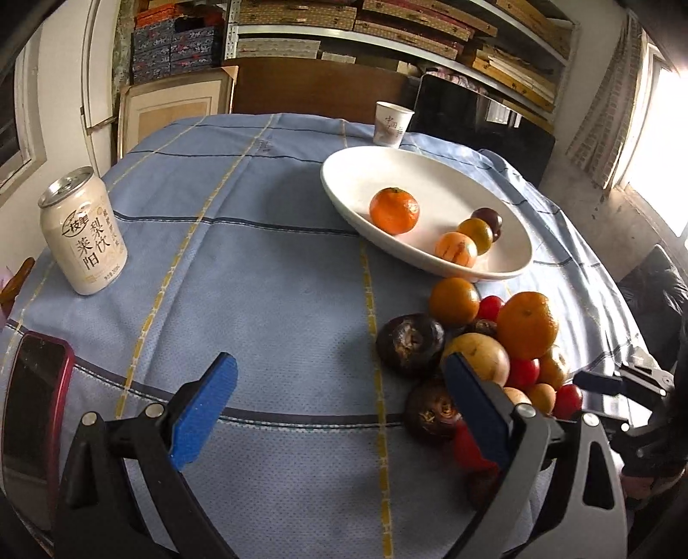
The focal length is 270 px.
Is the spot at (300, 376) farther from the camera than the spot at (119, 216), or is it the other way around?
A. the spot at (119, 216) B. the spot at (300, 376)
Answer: A
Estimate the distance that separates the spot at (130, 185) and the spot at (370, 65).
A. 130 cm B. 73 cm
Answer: A
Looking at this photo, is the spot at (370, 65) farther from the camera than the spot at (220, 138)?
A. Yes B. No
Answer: A
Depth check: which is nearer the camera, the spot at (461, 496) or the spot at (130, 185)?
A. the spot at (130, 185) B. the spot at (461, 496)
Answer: B
